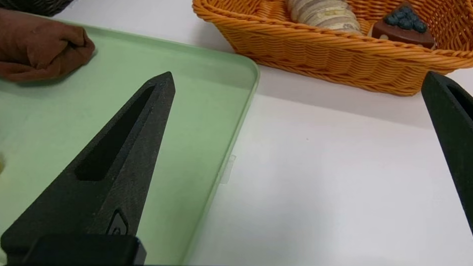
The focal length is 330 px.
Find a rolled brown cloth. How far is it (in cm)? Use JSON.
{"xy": [17, 41], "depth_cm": 33.0}
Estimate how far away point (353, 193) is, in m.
0.29
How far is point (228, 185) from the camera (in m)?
0.29
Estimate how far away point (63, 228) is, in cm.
6.1
